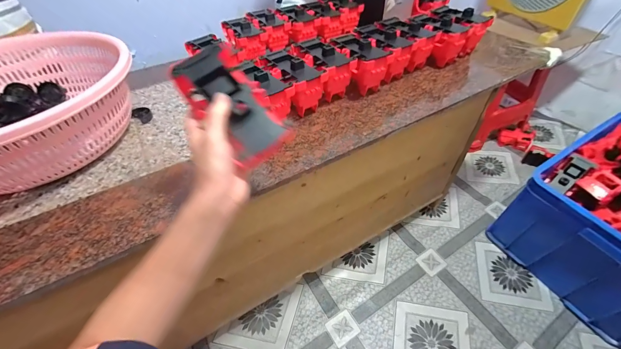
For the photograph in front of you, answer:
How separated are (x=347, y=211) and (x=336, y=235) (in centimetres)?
9.9

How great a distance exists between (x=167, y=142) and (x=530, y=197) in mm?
1019

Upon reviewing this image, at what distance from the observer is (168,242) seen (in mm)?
285

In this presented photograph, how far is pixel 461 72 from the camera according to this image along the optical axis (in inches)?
27.06

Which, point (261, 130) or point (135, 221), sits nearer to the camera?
point (261, 130)

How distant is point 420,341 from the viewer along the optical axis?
0.842m

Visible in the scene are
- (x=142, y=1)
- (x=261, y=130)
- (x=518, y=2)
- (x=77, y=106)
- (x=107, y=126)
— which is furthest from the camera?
(x=142, y=1)

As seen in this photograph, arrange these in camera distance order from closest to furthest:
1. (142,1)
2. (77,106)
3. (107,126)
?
(77,106)
(107,126)
(142,1)

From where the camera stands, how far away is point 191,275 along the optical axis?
29.8 centimetres

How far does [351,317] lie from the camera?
2.920 ft

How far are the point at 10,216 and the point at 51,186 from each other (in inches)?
2.51

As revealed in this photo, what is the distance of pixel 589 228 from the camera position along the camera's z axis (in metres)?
0.729

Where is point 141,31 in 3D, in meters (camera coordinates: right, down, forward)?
(-0.859, -0.725, 1.401)

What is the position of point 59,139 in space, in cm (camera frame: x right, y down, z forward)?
(-36.6, -5.1, 40.2)

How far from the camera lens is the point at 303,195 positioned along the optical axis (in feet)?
2.046

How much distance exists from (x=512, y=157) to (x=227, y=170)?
58.51 inches

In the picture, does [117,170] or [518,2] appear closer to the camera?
[117,170]

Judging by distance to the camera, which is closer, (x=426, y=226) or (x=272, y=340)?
(x=272, y=340)

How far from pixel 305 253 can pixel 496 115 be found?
43.20 inches

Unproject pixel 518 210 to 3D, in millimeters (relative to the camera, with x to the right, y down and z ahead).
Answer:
(685, 119, 909)

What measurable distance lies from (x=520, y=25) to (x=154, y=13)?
1729 millimetres

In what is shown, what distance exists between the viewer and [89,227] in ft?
1.300

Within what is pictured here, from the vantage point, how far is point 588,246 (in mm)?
750
